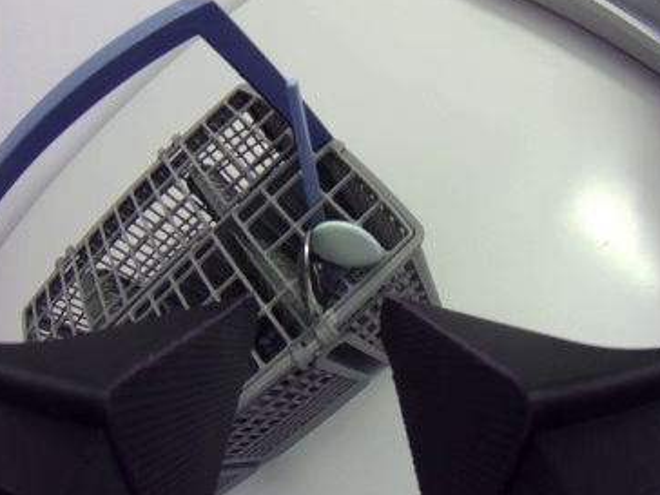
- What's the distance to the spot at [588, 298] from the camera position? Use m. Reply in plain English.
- The range from the camera to the spot at [588, 298] is 0.218 m.
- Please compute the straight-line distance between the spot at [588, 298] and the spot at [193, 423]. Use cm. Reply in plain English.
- Measured in 3D, the distance from the spot at [588, 298] to the spot at [193, 423] is 23.7 cm.
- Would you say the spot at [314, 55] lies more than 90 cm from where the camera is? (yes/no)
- no
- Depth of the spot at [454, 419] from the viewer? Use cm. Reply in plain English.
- The depth of the spot at [454, 419] is 6.6 cm.
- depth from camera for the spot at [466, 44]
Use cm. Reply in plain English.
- The camera is separated from the spot at [466, 44] by 32.9 cm.
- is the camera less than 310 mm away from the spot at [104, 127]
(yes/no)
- no
